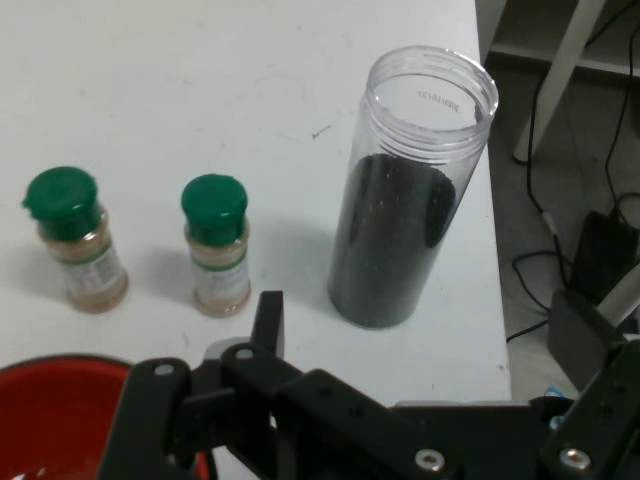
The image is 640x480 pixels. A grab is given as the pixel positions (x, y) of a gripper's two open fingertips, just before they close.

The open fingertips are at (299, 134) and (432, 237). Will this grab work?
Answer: No

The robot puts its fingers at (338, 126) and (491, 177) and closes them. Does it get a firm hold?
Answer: Yes

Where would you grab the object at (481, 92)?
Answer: [[338, 114], [503, 156]]

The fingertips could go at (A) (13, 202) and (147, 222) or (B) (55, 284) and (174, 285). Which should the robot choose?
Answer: A

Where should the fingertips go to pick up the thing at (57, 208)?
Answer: [[17, 244], [126, 207]]

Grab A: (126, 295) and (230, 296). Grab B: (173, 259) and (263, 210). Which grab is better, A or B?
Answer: B

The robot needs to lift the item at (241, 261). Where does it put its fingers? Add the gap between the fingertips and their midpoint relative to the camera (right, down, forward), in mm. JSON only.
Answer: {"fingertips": [[165, 235], [267, 225]], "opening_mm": 58, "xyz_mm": [-60, -5, 351]}

